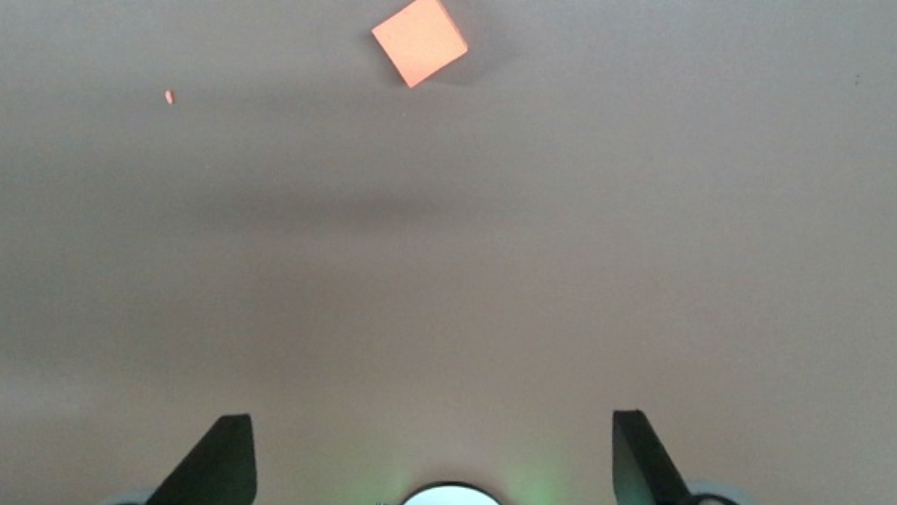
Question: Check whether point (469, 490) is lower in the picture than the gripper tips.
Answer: Yes.

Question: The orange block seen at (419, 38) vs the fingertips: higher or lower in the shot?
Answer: The orange block seen at (419, 38) is higher in the shot.

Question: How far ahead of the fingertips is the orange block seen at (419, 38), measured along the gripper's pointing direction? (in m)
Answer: 0.383 m more.

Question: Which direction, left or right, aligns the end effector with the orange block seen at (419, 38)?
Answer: For the orange block seen at (419, 38), it's left.

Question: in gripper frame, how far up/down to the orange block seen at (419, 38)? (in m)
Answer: It's 0.155 m up in the gripper's frame.

